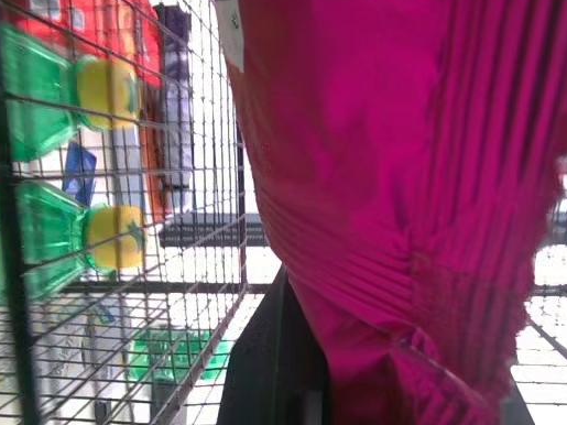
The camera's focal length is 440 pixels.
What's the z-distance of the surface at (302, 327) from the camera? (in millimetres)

66

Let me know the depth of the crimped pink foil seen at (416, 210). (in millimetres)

59

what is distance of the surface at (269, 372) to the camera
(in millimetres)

62

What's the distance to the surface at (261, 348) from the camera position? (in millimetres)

65

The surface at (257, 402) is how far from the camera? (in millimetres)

60

